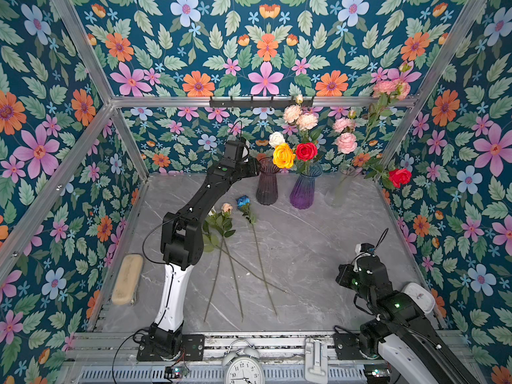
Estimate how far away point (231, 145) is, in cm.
75.0
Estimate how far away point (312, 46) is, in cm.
80.6
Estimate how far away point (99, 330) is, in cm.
79.9
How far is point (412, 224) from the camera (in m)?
1.009
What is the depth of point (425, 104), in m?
0.931
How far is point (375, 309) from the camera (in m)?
0.582
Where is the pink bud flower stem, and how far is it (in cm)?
(399, 86), 85.8 cm
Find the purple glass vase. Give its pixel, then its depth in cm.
(302, 194), 102.0 cm
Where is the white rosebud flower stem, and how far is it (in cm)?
(276, 138), 74.4 cm
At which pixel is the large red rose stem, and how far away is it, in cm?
(306, 151), 69.4 cm
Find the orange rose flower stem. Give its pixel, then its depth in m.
(283, 156), 0.700 m
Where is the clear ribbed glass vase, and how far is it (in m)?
(341, 188), 1.027 m
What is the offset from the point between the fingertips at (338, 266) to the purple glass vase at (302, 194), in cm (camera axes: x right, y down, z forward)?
-8.0, -24.9, 19.3
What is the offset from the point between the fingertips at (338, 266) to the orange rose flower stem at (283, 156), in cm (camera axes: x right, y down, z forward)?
-20.6, -35.4, -12.7
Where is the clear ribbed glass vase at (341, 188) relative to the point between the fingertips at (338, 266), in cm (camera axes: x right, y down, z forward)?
8.7, -27.4, 20.0
